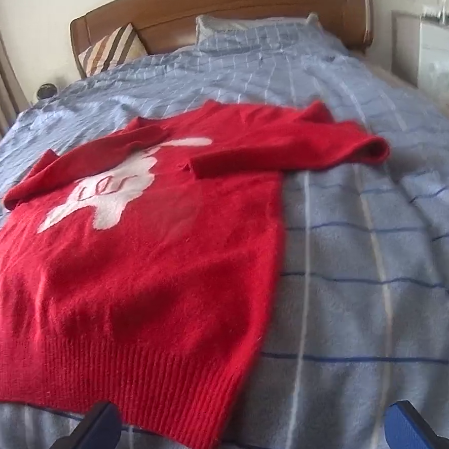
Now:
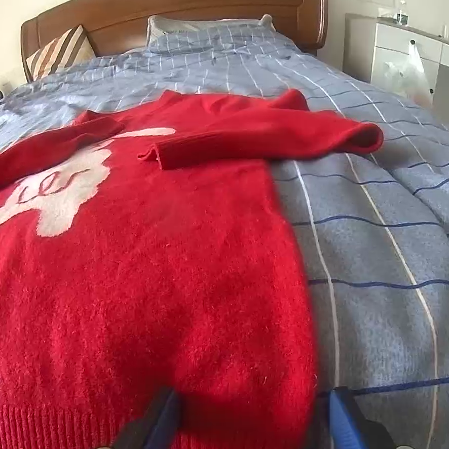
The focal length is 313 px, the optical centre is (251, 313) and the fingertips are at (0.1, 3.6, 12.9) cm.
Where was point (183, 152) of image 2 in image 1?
[212, 164]
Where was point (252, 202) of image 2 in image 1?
[257, 209]
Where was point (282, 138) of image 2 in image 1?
[298, 151]
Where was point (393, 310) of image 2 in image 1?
[354, 299]
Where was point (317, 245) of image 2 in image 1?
[307, 246]
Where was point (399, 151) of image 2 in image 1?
[408, 160]
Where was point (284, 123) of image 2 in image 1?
[303, 136]
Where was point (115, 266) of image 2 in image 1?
[147, 253]
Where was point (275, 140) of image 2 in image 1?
[292, 153]
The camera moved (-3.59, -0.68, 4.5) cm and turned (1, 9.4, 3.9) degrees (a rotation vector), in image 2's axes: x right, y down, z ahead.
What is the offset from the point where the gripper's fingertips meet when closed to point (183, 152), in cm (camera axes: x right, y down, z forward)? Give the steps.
Match in image 1: (212, 164)
Lens distortion: large, but it mostly cancels out here
Corrected for the turn = (212, 164) rotated by (-1, -9.4, -3.9) degrees = (149, 170)
Disparity in x = 149 − 183 = -34 px
Pixels from centre = 149 − 251 = -102 px
Depth = (focal length × move right − pixels from centre × move ahead) ÷ disparity = (313 × (-3.59) − (-102) × 4.5) ÷ (-34) = (-1123.67 − (-459)) ÷ (-34) = -664.67 ÷ (-34) = 19.5 cm
Right of the camera ≈ -4.7 cm
Down from the camera ≈ -11.3 cm
From the fingertips = (right, down, depth) − fingertips = (-4.7, -11.3, 19.5) − (0.1, 3.6, 12.9) = (-4.8, -14.9, 6.6) cm
Between the fingers? no
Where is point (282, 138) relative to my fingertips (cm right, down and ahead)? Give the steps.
Match in image 1: (298, 151)
Lens distortion: large, but it mostly cancels out here
Corrected for the turn = (298, 151) rotated by (-1, -9.4, -3.9) degrees = (235, 158)
Disparity in x = 235 − 282 = -47 px
Pixels from centre = 235 − 251 = -16 px
Depth = (focal length × move right − pixels from centre × move ahead) ÷ disparity = (313 × (-3.59) − (-16) × 4.5) ÷ (-47) = (-1123.67 − (-72)) ÷ (-47) = -1051.67 ÷ (-47) = 22.4 cm
Right of the camera ≈ 2.5 cm
Down from the camera ≈ -14.2 cm
From the fingertips = (right, down, depth) − fingertips = (2.5, -14.2, 22.4) − (0.1, 3.6, 12.9) = (2.4, -17.8, 9.5) cm
Between the fingers? no
